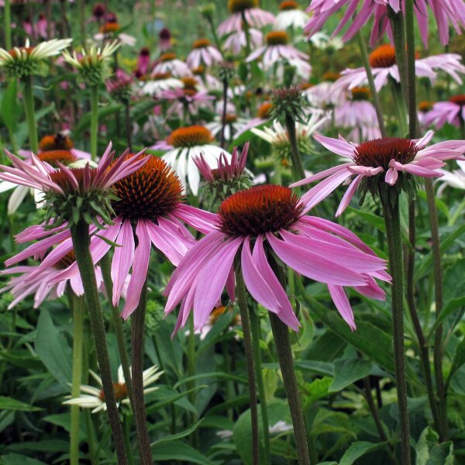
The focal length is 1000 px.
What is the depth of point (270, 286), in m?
0.397
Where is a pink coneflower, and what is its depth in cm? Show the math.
Pixel: (257, 241)
Opposite edges: (178, 266), (381, 260)
Span in the image = √((381 - 178)² + (266 - 260)²) = 203 px
Real span ≈ 8.4 cm
Distance = focal length × real span / span in the image = 1000 × 8.4 / 203 = 41.4 cm
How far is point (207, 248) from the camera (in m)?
0.430
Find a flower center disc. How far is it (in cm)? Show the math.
Pixel: (259, 211)
Opposite edges: (219, 218), (300, 203)
Span in the image = √((300 - 219)² + (218 - 203)²) = 82 px
Real span ≈ 3.5 cm
Distance = focal length × real span / span in the image = 1000 × 3.5 / 82 = 42.7 cm
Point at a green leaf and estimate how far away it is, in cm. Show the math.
Pixel: (358, 337)
Opposite edges: (297, 281), (393, 359)
Span in the image = √((393 - 297)² + (359 - 281)²) = 124 px
Real span ≈ 6.7 cm
Distance = focal length × real span / span in the image = 1000 × 6.7 / 124 = 54.0 cm
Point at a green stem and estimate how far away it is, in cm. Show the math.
Pixel: (397, 317)
Opposite edges: (397, 196), (407, 463)
Span in the image = √((407 - 397)² + (463 - 196)²) = 267 px
Real span ≈ 11.8 cm
Distance = focal length × real span / span in the image = 1000 × 11.8 / 267 = 44.2 cm
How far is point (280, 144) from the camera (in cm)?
73.4
